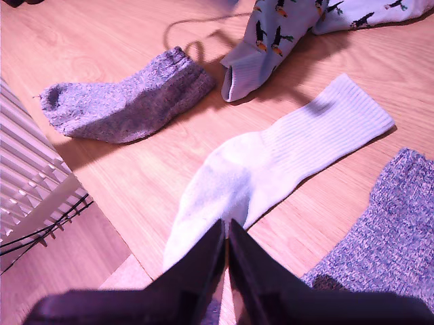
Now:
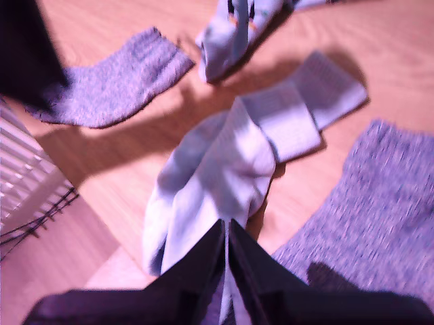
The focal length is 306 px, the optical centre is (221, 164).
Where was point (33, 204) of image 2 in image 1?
[44, 212]
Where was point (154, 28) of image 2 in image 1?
[179, 49]
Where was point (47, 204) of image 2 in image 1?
[57, 213]
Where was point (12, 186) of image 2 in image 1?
[25, 194]
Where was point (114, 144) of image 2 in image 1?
[136, 161]
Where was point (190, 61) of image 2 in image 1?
[213, 83]
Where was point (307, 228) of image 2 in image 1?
[332, 257]
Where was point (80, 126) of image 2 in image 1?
[103, 141]
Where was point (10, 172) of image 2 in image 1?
[24, 180]
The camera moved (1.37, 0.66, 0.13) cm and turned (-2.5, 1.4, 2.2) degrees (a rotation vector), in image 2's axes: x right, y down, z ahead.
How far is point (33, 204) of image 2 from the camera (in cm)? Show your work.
In image 1: (44, 212)
Lens distortion: small
With the camera's turn undone = (44, 212) rotated by (2.5, -1.4, -2.2) degrees = (37, 206)
Disparity in x = 37 - 33 = 4 px, too small to triangulate
Depth by eye ≈ 126.3 cm
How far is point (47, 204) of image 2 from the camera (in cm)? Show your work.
In image 1: (57, 213)
Lens distortion: small
With the camera's turn undone = (57, 213) rotated by (2.5, -1.4, -2.2) degrees = (50, 206)
Disparity in x = 50 - 47 = 3 px, too small to triangulate
Depth by eye ≈ 131.1 cm
